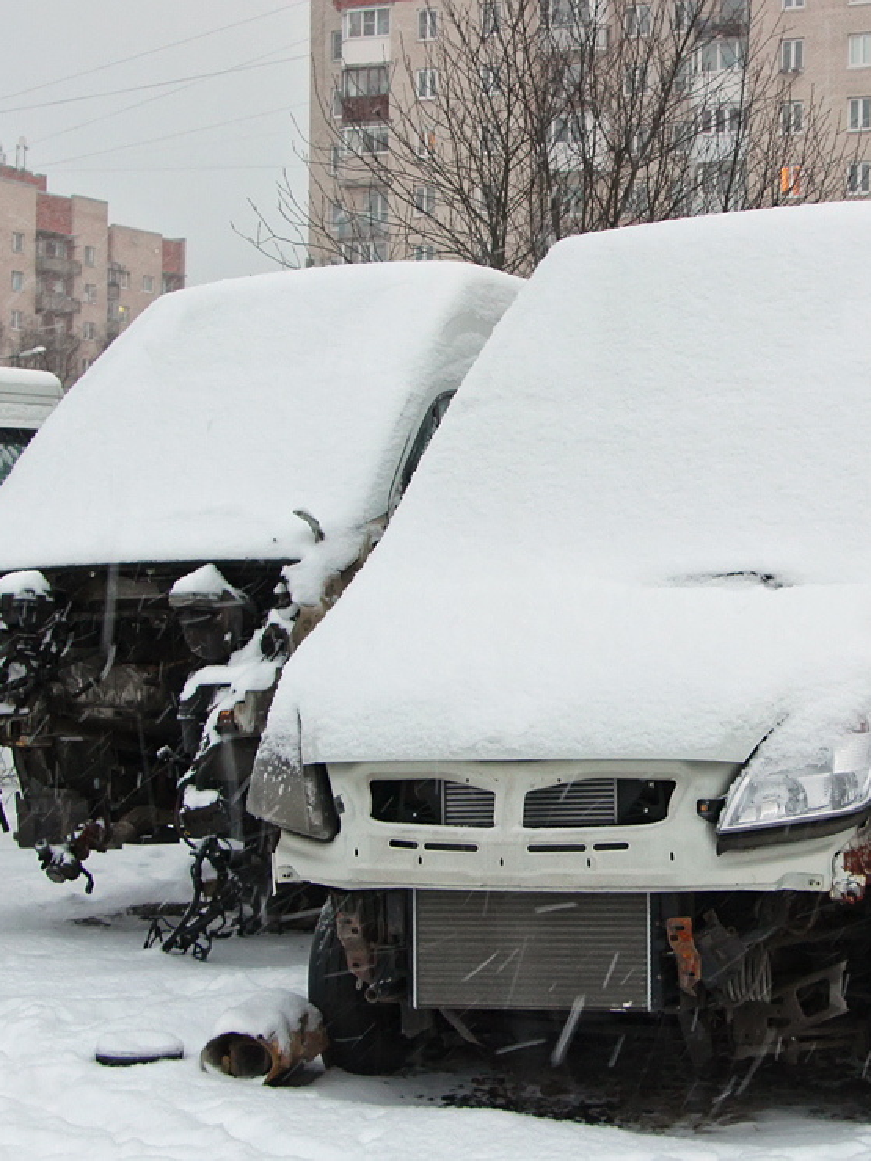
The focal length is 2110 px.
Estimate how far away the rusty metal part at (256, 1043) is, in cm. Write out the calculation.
Edge pixels: (203, 1047), (327, 1046)
Physical span ≈ 33.8 cm
Span in pixels = √((327 − 203)² + (1047 − 1046)²) = 124 px
Distance = focal length × physical span ÷ span in pixels = 2110 × 33.8 ÷ 124 = 575.1 cm
